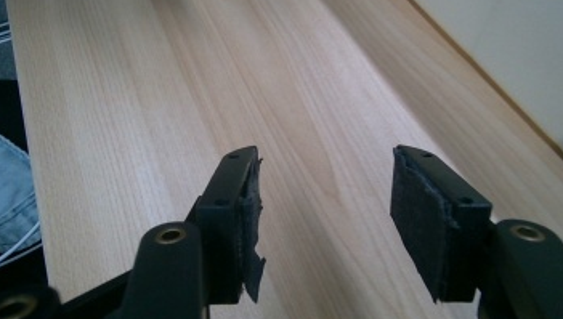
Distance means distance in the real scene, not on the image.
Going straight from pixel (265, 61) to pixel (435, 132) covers 9cm.
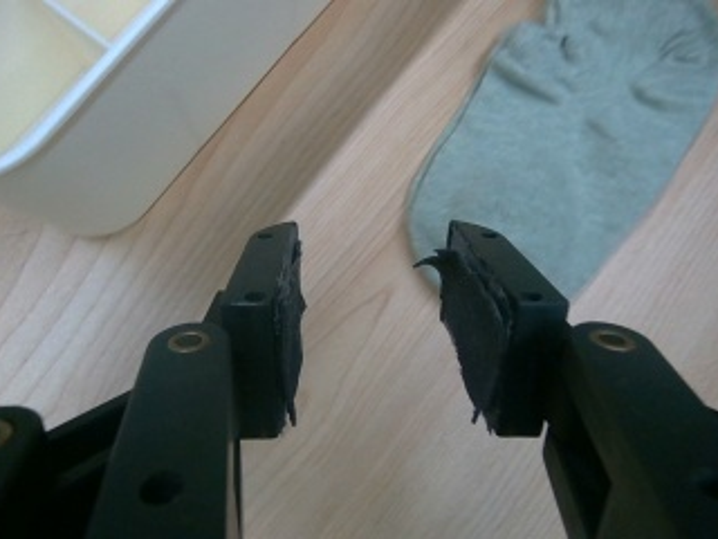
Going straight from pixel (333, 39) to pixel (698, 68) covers 15cm.
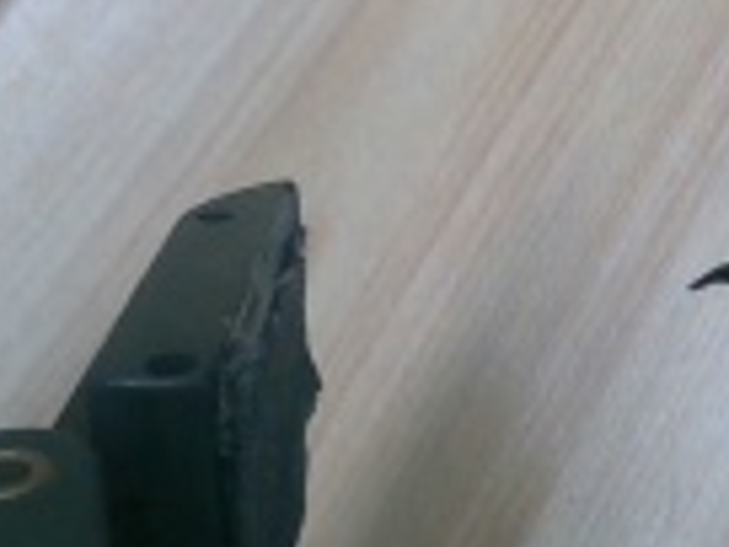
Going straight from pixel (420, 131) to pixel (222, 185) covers 3cm.
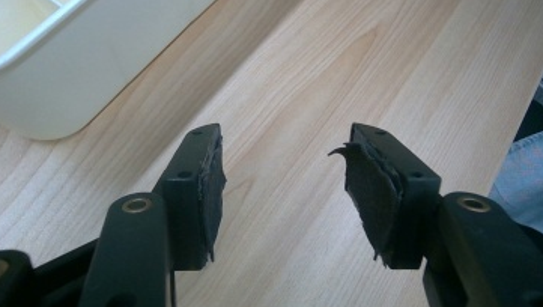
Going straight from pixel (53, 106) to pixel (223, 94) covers 9cm.
